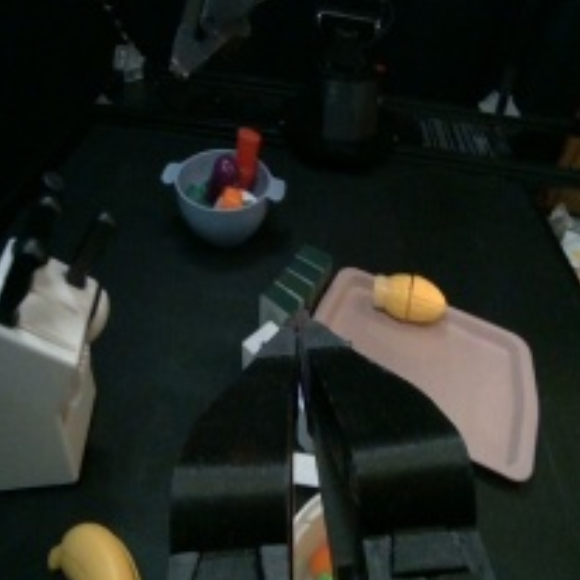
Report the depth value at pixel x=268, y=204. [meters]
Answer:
about 0.543 m
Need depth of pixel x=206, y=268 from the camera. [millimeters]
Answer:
about 511 mm
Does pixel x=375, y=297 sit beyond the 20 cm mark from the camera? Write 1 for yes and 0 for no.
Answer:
1
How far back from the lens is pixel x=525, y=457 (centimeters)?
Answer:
about 37.1 cm
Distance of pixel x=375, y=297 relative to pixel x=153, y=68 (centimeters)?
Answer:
about 63.1 cm
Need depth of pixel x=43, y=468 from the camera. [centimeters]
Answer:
about 32.6 cm
